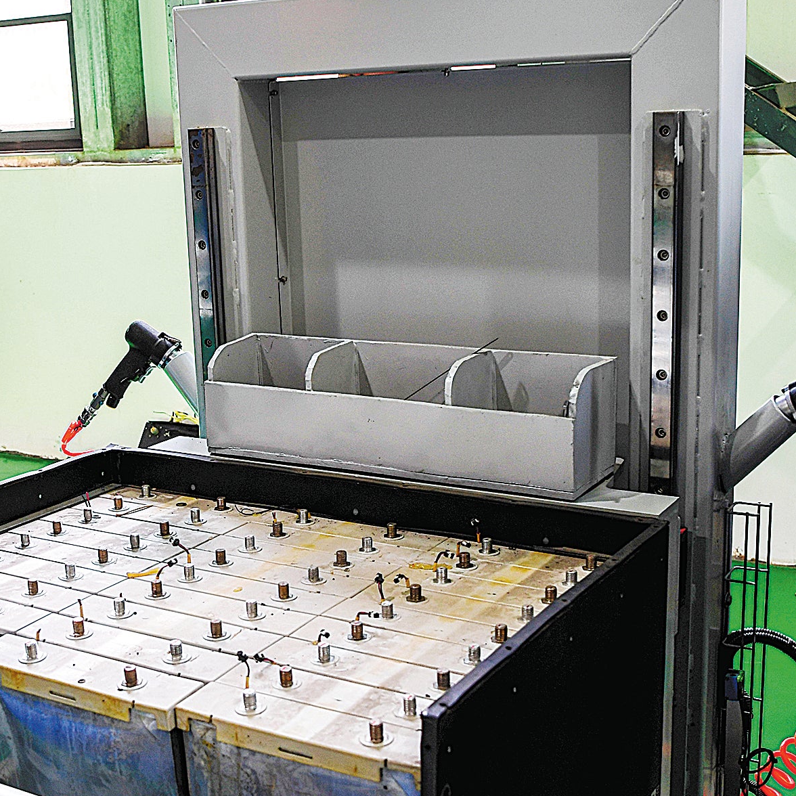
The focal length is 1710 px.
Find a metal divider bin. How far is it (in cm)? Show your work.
Location: (416, 410)
Edge pixels: (206, 395), (616, 430)
Size in pixels = √((616 − 206)² + (430 − 395)²) = 411 px
Actual size ≈ 59.1 cm
Distance = focal length × actual size ÷ size in pixels = 1710 × 59.1 ÷ 411 = 245.9 cm
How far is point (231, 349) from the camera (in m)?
2.617
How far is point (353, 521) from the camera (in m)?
2.462
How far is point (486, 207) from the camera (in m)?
2.543
